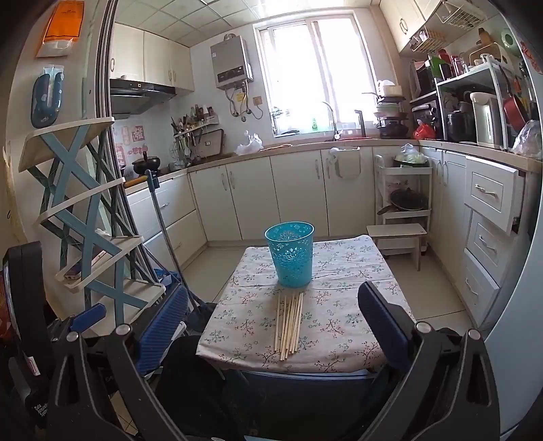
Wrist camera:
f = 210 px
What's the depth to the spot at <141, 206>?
about 119.5 centimetres
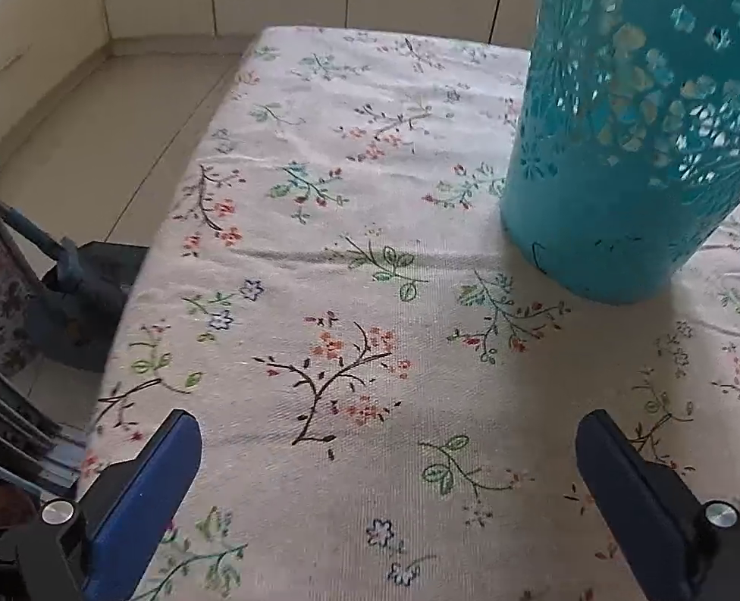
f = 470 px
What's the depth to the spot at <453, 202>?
about 22.8 centimetres
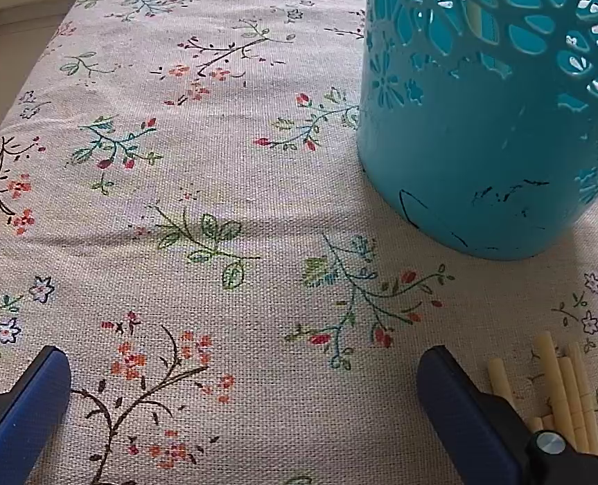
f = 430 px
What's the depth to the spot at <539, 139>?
about 9.4 centimetres
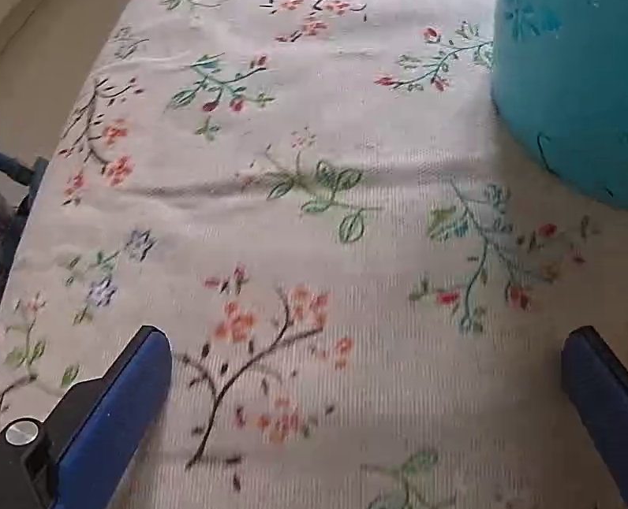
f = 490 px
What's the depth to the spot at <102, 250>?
about 14.2 centimetres
